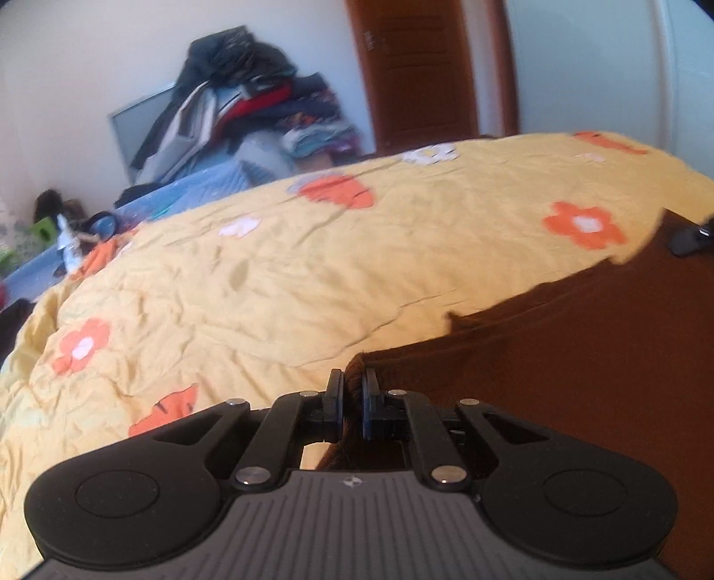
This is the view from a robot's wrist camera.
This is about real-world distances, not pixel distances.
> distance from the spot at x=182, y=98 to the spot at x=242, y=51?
0.41m
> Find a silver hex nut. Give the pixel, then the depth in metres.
Not in this picture
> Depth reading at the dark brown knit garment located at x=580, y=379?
0.15m
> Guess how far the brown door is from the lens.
2.01m
